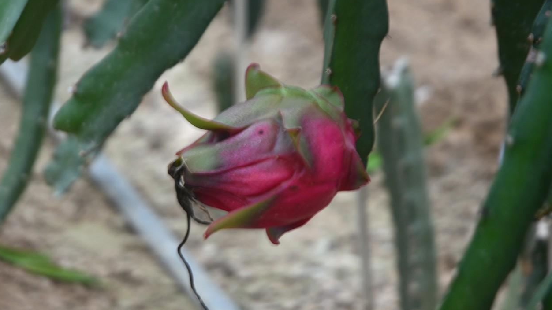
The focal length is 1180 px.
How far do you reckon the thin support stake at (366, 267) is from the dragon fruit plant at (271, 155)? About 20.2 inches apart.
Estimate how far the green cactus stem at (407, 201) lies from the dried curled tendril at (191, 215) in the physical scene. 18.2 inches or so.
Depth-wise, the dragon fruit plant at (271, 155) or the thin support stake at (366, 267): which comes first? The dragon fruit plant is closer to the camera.
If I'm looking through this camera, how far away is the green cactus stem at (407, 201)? That's 49.1 inches.
